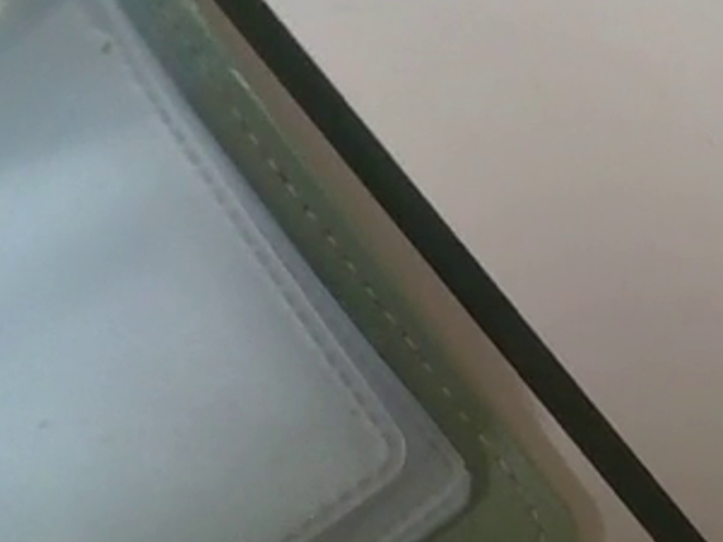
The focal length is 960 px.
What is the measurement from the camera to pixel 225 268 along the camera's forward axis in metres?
0.10

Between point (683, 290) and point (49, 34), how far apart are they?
69mm

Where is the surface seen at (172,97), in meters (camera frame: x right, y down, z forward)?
(-0.019, -0.017, 0.101)

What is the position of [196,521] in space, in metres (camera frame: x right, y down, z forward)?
(-0.016, 0.025, 0.099)

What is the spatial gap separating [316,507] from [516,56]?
49mm

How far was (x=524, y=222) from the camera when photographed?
9.4 cm

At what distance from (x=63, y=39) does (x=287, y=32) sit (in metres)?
0.02

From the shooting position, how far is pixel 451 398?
9.5cm

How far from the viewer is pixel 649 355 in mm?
91

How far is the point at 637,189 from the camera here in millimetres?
91

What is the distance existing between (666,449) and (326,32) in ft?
0.18

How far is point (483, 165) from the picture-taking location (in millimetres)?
95

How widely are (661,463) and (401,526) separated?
27 millimetres

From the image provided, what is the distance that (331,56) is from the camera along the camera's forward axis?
0.10 m

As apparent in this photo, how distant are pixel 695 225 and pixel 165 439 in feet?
0.19

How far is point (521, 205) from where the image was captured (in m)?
0.09

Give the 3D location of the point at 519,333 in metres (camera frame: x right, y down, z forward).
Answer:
(0.016, 0.006, 0.094)

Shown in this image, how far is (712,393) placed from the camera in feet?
0.29
